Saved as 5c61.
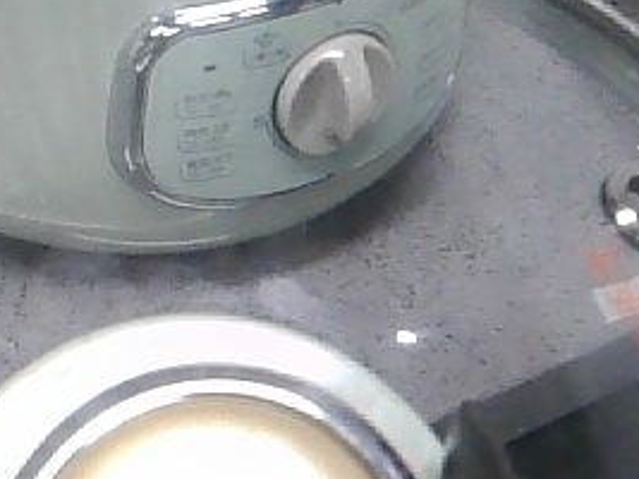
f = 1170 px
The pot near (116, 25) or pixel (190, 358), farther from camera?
The pot near (116, 25) is deeper.
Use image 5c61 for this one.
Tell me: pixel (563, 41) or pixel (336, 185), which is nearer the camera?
Going with pixel (563, 41).
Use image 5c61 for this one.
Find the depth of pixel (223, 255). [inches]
16.2 inches or so.
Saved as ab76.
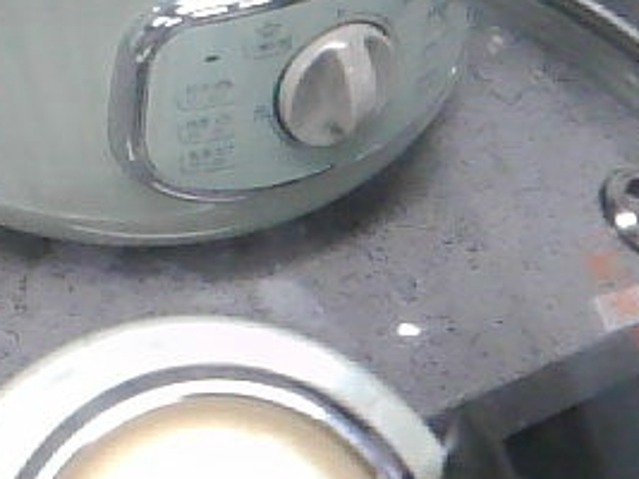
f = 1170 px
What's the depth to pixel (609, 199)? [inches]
Close to 17.2 inches.
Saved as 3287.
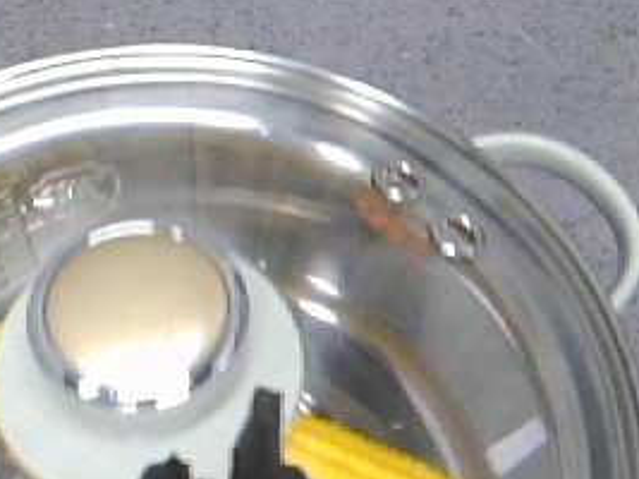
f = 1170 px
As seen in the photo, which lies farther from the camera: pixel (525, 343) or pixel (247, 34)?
Probably pixel (247, 34).
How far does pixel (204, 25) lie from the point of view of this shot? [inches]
I'd say 21.7 inches.
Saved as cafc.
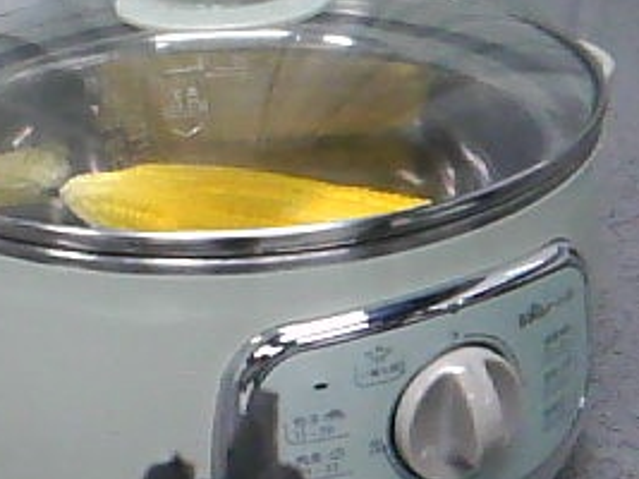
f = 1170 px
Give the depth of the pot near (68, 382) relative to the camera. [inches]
It's about 12.1 inches away.
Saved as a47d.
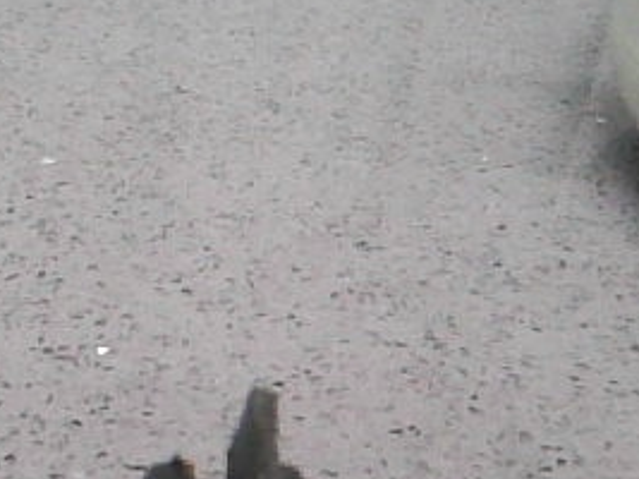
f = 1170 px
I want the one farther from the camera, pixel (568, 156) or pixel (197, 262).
Pixel (568, 156) sits farther back.
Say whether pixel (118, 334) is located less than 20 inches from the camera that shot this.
yes
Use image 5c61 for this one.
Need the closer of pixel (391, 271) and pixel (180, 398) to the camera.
Going with pixel (180, 398).
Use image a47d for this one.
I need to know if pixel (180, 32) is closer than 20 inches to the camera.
yes
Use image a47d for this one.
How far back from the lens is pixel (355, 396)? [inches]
The camera is 9.3 inches from pixel (355, 396).
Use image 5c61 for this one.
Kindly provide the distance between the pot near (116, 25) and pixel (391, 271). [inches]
Close to 5.7 inches.
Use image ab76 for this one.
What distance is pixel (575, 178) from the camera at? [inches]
About 17.6 inches.
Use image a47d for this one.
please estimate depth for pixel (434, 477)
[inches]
8.6 inches.
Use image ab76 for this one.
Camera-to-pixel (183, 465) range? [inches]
Estimated at 4.3 inches.
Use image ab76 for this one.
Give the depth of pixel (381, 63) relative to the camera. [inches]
13.3 inches, roughly.
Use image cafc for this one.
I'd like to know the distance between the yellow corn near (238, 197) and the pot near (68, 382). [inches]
It comes to 3.1 inches.
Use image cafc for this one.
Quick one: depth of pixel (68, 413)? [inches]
Depth: 12.3 inches.
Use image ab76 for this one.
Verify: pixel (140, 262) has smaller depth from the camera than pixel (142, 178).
no
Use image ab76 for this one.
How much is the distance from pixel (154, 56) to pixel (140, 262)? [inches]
Straight line: 4.2 inches.
